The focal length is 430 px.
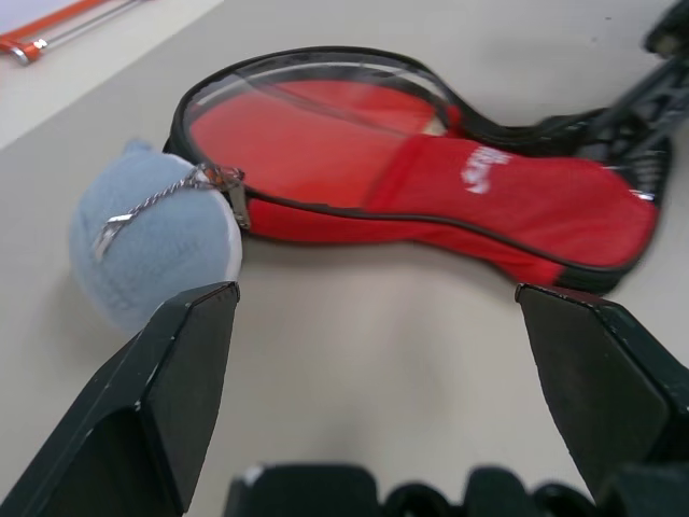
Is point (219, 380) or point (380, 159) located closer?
point (219, 380)

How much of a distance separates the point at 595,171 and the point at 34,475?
0.25 metres

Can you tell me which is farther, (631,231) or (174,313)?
(631,231)

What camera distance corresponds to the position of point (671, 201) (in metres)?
0.24

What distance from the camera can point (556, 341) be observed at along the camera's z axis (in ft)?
0.29

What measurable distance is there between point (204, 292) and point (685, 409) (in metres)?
0.08

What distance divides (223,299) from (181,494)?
41mm

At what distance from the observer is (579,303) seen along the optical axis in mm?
80

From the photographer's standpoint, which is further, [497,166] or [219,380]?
[497,166]

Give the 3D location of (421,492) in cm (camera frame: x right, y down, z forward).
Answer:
(1.1, 3.4, 6.1)

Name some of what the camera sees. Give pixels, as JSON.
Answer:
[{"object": "table tennis paddle", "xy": [313, 145]}, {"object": "case", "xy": [431, 177]}, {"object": "pouch", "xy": [150, 241]}]

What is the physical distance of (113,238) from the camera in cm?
15.8

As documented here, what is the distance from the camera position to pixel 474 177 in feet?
0.72

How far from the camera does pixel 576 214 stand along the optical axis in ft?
0.69

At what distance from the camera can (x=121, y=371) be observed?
0.06 metres

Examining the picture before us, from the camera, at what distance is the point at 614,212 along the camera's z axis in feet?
0.69

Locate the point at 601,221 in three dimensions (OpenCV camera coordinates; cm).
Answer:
(12.7, -1.9, 20.8)

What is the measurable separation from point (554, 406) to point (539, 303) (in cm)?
2.3
